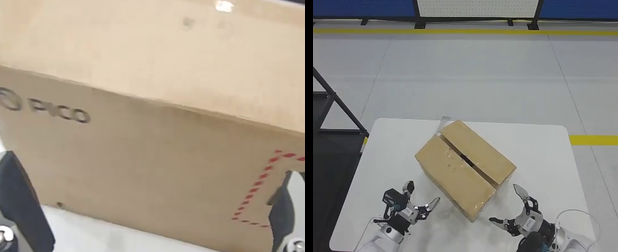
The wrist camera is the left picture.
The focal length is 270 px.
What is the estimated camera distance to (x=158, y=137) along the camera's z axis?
0.543ft

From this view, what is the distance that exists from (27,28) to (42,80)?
4.1 cm

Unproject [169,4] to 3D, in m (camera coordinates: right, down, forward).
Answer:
(0.012, -0.083, 0.193)

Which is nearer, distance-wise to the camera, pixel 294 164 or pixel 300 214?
pixel 300 214

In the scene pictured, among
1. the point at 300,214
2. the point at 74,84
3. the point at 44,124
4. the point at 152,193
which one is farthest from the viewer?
the point at 152,193

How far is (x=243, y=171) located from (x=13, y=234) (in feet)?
0.445

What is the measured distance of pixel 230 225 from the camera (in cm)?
21.5

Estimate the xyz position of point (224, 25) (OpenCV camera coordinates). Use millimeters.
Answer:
(48, -66, 185)

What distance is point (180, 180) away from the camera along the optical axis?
7.47 inches

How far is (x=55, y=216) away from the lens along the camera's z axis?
26.5cm

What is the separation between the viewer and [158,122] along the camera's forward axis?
0.514ft

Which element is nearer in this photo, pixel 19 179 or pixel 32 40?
pixel 19 179

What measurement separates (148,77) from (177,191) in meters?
0.090

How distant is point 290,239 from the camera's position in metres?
0.082

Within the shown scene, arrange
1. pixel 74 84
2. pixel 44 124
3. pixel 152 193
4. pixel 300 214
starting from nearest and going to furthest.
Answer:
pixel 300 214 < pixel 74 84 < pixel 44 124 < pixel 152 193

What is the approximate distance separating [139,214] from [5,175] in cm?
15.9

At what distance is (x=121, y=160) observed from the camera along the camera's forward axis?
188 millimetres

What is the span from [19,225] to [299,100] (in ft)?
0.503

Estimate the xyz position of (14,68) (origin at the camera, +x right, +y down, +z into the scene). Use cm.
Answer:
(-7.8, -3.3, 15.4)

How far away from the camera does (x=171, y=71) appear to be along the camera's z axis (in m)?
0.160

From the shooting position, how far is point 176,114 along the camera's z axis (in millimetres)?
150

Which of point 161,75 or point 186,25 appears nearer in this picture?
point 161,75

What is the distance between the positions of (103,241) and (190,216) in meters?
0.093
